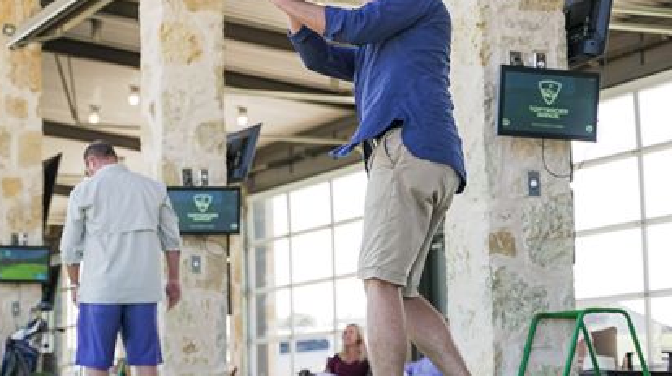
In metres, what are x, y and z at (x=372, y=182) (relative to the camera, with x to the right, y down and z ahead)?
(0.11, -0.02, 4.84)

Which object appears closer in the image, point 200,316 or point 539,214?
point 539,214

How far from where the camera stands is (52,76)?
2053cm

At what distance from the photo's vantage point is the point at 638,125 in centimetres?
1864

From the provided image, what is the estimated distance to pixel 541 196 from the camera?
736 cm

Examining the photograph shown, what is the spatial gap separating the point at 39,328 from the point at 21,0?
4.45m

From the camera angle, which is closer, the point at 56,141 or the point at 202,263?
the point at 202,263

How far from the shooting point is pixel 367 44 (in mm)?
5081

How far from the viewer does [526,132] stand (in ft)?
23.8

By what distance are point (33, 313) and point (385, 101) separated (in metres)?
10.2

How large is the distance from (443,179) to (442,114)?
219mm

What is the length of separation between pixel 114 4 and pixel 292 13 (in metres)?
12.5

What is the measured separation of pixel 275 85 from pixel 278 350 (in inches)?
242

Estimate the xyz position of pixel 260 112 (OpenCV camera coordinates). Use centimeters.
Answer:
(-111, -111, 2273)

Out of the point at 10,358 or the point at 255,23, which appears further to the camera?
the point at 255,23

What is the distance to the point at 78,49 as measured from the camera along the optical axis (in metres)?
18.7

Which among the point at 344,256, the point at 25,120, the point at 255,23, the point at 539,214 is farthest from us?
the point at 344,256

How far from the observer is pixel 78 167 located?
27.0 m

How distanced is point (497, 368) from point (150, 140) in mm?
4894

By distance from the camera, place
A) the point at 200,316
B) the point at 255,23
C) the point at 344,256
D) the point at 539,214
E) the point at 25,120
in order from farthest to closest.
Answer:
the point at 344,256
the point at 255,23
the point at 25,120
the point at 200,316
the point at 539,214

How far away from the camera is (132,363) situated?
8263mm

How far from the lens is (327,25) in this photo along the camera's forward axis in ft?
15.9

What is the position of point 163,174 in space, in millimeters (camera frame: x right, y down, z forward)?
(-1244, -99, 11133)
